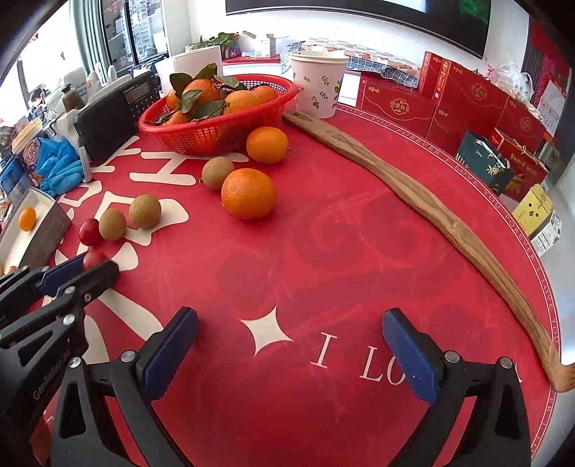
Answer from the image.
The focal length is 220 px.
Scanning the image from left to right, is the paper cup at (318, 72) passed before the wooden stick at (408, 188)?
yes
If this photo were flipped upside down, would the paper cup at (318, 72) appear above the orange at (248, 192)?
no
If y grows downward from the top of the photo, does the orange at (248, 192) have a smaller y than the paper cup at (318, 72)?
no
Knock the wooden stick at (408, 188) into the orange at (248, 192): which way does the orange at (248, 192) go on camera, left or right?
left
